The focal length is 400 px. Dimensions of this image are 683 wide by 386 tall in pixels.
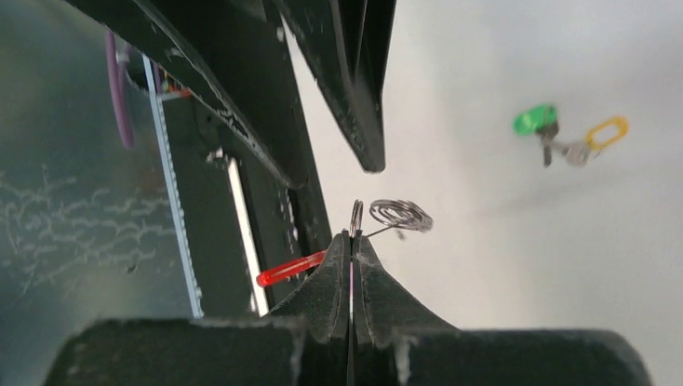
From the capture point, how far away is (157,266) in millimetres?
438

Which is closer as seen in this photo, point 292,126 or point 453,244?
point 292,126

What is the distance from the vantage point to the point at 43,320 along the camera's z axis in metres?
0.44

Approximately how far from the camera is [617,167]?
417mm

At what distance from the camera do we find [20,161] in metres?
0.46

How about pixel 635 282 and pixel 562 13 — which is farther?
pixel 562 13

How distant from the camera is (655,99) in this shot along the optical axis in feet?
1.38

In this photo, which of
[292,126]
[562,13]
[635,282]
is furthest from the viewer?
[562,13]

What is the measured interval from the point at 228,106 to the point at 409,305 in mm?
85

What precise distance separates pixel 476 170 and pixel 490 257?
9.3cm

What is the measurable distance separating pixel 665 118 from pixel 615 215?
120 mm

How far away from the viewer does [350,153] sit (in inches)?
17.35

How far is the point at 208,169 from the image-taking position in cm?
44.4

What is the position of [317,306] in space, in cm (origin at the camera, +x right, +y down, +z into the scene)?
(-0.5, 2.3, 8.2)

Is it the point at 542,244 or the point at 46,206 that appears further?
the point at 46,206

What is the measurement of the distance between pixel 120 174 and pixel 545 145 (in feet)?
1.53

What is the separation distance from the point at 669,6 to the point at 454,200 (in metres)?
0.32

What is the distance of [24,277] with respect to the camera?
447mm

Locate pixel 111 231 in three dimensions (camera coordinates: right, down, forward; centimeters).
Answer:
(-25.1, 4.2, 44.5)

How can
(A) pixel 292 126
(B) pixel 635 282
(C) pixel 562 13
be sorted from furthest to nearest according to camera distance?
(C) pixel 562 13 → (B) pixel 635 282 → (A) pixel 292 126

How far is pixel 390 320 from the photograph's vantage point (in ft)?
0.24

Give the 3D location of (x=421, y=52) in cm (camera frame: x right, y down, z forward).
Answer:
(9.0, -15.6, 44.5)

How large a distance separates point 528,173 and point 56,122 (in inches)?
20.78
